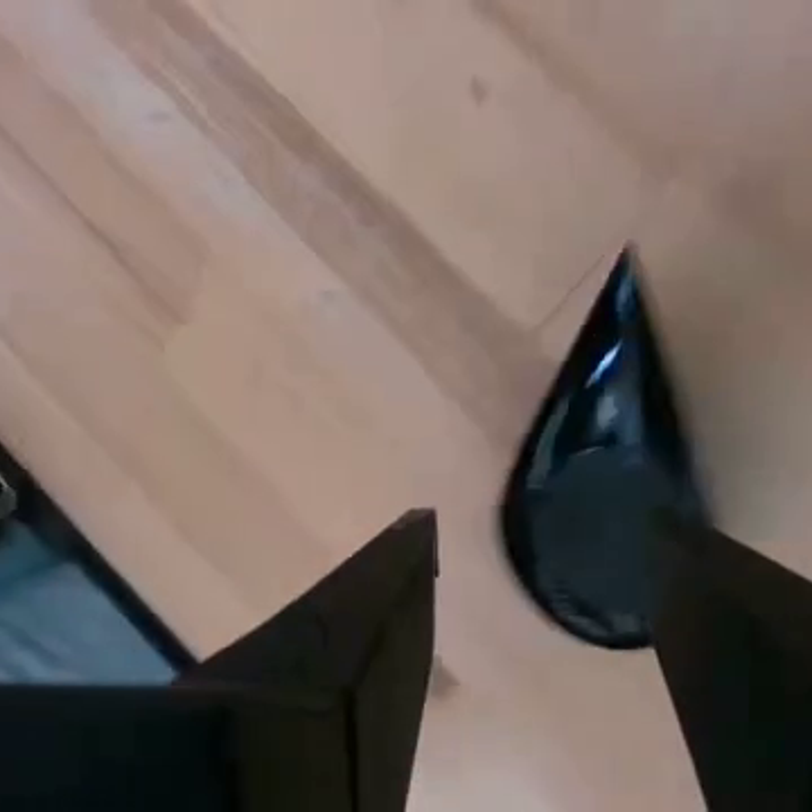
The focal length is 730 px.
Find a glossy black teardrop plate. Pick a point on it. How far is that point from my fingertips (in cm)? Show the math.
Where the fingertips would meet: at (531, 533), depth ≈ 10.9 cm
Glossy black teardrop plate: at (594, 483), depth ≈ 15.9 cm
Forward = object depth - fingertip depth = 15.9 - 10.9 = 5.0 cm
Right of the fingertips ≈ 1.8 cm
Down from the fingertips ≈ -0.2 cm
Distance = sqrt(forward^2 + right^2 + down^2) = sqrt(5.0^2 + 1.8^2 + (-0.2)^2) = 5.3 cm
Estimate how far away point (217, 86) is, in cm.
18.6
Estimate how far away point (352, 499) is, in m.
0.211
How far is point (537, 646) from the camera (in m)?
0.198
